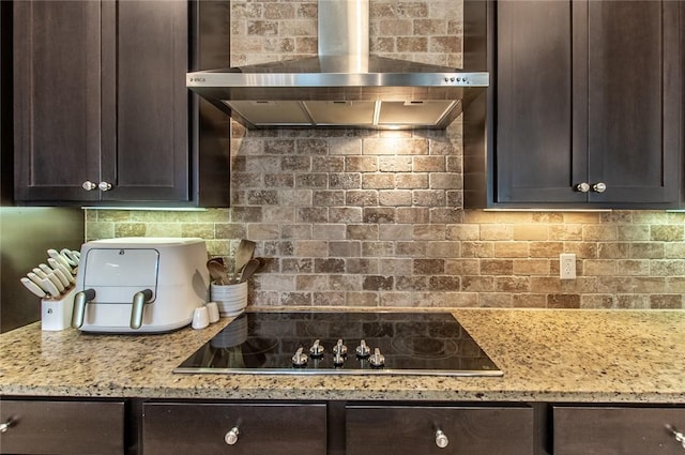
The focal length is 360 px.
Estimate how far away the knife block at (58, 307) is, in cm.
134.3
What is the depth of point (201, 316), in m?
1.379
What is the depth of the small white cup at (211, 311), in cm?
145.3
